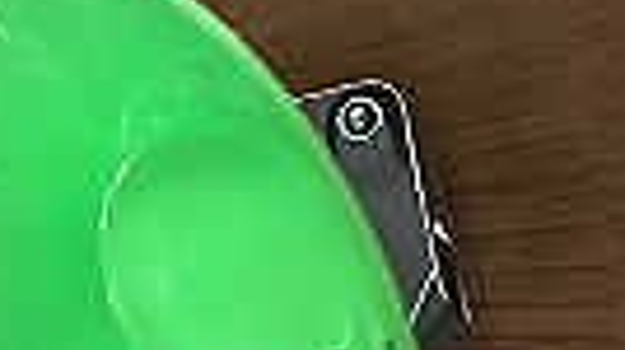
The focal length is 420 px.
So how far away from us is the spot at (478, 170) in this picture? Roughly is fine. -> 77 cm
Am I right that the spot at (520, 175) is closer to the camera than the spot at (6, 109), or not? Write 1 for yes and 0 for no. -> 0
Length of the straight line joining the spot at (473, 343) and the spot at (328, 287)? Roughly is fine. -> 70 cm
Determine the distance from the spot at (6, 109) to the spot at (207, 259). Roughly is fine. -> 10 cm
